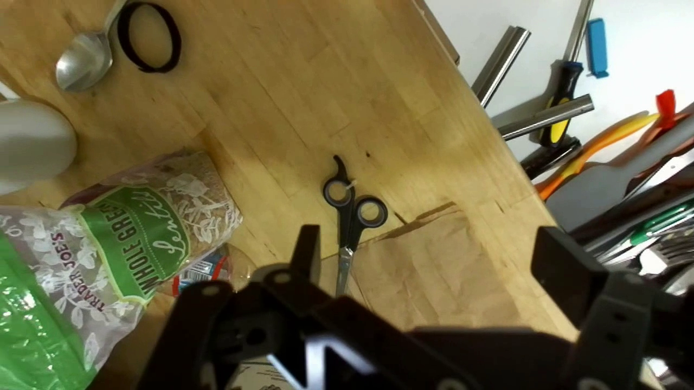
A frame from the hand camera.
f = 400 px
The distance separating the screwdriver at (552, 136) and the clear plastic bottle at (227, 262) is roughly 37.5 cm.
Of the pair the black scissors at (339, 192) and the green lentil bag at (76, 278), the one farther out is the black scissors.
